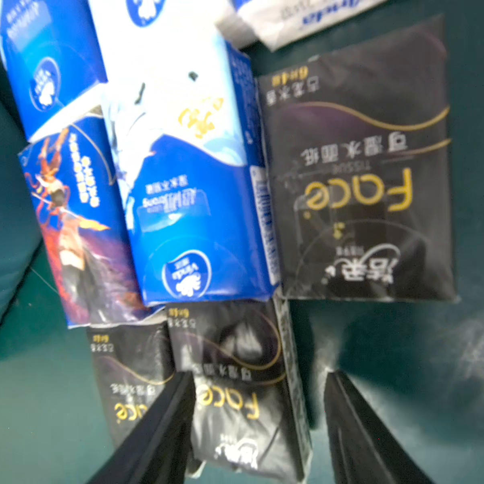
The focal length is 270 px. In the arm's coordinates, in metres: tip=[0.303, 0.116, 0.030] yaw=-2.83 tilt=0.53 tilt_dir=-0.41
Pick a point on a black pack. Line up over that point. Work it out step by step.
Black pack: pixel (242, 401)
Going straight down, the gripper lands at: (248, 394)
Error right in the picture ≈ -0.002 m
Error up in the picture ≈ -0.003 m
Picture right, in the arm's axes = (cos(yaw), sin(yaw)) = (cos(-2.83), sin(-2.83)) = (-0.952, -0.307)
Picture up, in the arm's axes = (-sin(yaw), cos(yaw)) = (0.307, -0.952)
Move = error right × picture right + error up × picture up = -0.002 × (-0.952, -0.307) + (-0.003) × (0.307, -0.952) = (0.001, 0.003) m
New position = tip + move = (0.303, 0.116) + (0.001, 0.003) = (0.304, 0.119) m
Length of the move = √(0.001² + 0.003²) = 0.003 m
Lined up to begin with (within 0.02 m)? 0.003 < 0.02, so yes
